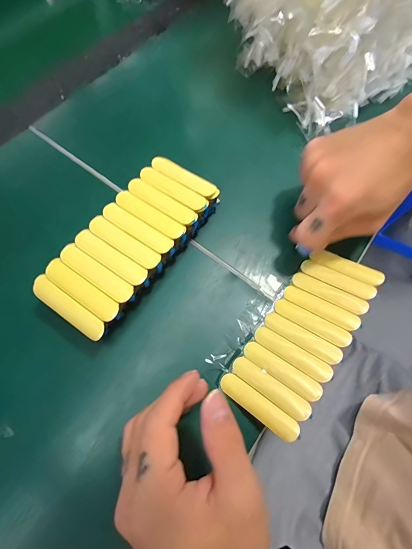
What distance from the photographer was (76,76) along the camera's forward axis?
127.8 centimetres

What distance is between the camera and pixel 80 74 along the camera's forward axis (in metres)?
1.274

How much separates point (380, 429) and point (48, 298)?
0.398 meters

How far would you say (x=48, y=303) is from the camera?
0.219m

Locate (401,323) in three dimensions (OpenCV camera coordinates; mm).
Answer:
(741, 185, 1170)

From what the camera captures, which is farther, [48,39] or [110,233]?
[48,39]

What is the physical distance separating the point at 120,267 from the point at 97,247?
24 mm

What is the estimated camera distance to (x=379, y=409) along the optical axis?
1.226 ft

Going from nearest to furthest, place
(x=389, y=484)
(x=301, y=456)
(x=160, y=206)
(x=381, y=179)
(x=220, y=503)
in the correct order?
(x=220, y=503)
(x=381, y=179)
(x=160, y=206)
(x=389, y=484)
(x=301, y=456)

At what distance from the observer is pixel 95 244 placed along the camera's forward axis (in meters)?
0.227

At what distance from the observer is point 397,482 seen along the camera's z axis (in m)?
0.339

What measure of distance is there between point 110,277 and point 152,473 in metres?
0.124

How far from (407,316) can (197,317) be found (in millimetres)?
1199

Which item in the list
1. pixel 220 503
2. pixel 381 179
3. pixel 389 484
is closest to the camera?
pixel 220 503

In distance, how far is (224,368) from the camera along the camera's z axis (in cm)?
23.7

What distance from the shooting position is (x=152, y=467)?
0.496 ft

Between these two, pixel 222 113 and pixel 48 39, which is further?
pixel 48 39

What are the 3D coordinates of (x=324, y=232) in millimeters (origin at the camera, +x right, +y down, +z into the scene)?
(88, -32, 226)

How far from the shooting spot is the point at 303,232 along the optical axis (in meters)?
0.233

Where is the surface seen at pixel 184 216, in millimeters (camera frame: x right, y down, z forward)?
(-17, -47, 241)

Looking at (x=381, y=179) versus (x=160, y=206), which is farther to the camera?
(x=160, y=206)

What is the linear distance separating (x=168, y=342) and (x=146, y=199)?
0.383 ft
